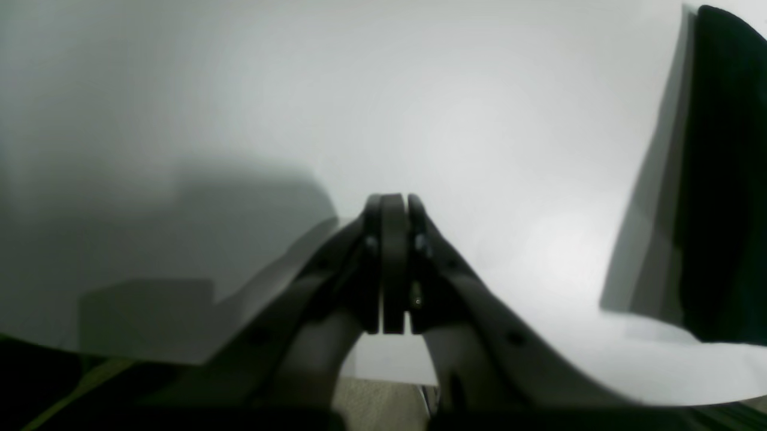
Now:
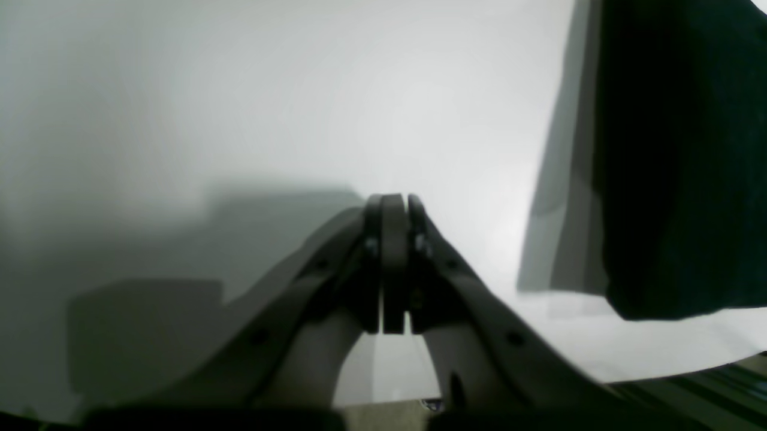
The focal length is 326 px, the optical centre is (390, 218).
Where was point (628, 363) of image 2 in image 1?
[695, 391]
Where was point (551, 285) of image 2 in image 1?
[630, 308]
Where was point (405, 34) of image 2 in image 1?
[527, 83]
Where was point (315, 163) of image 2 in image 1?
[444, 179]
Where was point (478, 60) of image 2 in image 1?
[585, 108]
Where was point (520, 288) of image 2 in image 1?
[601, 310]
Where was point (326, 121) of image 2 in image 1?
[457, 147]
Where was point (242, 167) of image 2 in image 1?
[387, 177]
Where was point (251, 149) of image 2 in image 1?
[396, 163]
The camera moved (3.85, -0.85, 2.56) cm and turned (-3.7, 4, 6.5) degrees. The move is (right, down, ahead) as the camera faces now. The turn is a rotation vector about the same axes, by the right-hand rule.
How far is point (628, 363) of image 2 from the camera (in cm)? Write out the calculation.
Match in image 1: (695, 391)
Lens distortion: small
Corrected for the turn = (695, 391) rotated by (3.7, -4, -6.5) degrees = (662, 325)
Disparity in y = 325 - 363 = -38 px
Pixels from centre = 325 - 218 = 107 px
Depth = (focal length × move down - pixels from centre × move ahead) / disparity = (326 × (-0.85) - 107 × 2.56) / (-38) = (-277.1 - 273.92) / (-38) = -551.02 / (-38) = 14.5 cm
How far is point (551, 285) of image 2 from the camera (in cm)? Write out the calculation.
Match in image 1: (630, 308)
Lens distortion: small
Corrected for the turn = (630, 308) rotated by (3.7, -4, -6.5) degrees = (601, 257)
Disparity in x = 601 - 551 = 50 px
Pixels from centre = 601 - 390 = 211 px
Depth = (focal length × move right - pixels from centre × move ahead) / disparity = (326 × 3.85 - 211 × 2.56) / 50 = (1255.1 - 540.16) / 50 = 714.94 / 50 = 14.3 cm
